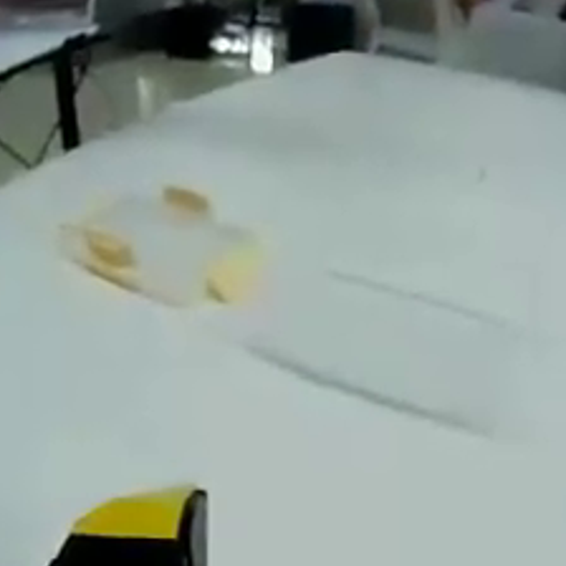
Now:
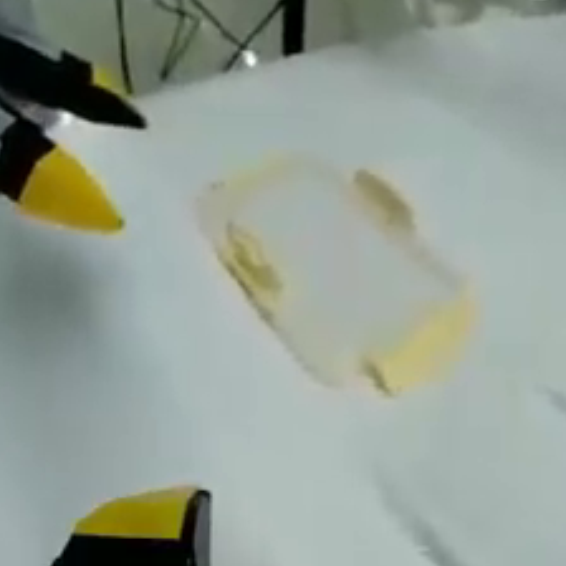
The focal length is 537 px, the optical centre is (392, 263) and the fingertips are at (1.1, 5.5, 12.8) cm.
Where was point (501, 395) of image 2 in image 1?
[305, 283]
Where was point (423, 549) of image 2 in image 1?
[282, 368]
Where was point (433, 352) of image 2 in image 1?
[250, 273]
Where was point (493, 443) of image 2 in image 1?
[311, 307]
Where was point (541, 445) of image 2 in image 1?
[348, 301]
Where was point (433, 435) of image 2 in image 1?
[267, 313]
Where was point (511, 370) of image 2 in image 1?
[309, 269]
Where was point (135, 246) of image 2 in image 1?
[12, 278]
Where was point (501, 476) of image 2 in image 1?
[324, 322]
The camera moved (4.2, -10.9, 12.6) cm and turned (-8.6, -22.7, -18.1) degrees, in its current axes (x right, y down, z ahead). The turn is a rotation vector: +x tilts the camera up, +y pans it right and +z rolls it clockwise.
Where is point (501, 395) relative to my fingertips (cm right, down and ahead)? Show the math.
Same point in image 1: (305, 283)
Lens distortion: small
Without the rotation = (305, 283) rotated by (8.6, 22.7, 18.1) degrees = (529, 208)
Shift in y = 208 - 395 = -187 px
Pixels from centre = 208 - 263 = -55 px
Depth = (focal length · move down - pixels from centre · move ahead) / shift = (537 · (-10.9) - (-55) · 12.6) / (-187) = (-5853.3 - (-693)) / (-187) = -5160.3 / (-187) = 27.6 cm
Right of the camera ≈ 5.8 cm
Down from the camera ≈ 7.0 cm
From the fingertips = (right, down, depth) - fingertips = (5.8, 7.0, 27.6) - (1.1, 5.5, 12.8) = (4.7, 1.5, 14.8) cm
Would the fingertips close on that exact spot? no
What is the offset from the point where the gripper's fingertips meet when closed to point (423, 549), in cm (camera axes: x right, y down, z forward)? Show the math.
Same point in image 1: (282, 368)
Lens distortion: too large to triangulate
Estimated depth ≈ 20.5 cm
Right of the camera ≈ 1.3 cm
Down from the camera ≈ 12.2 cm
From the fingertips = (right, down, depth) - fingertips = (1.3, 12.2, 20.5) - (1.1, 5.5, 12.8) = (0.2, 6.7, 7.7) cm
Would the fingertips close on that exact spot? no
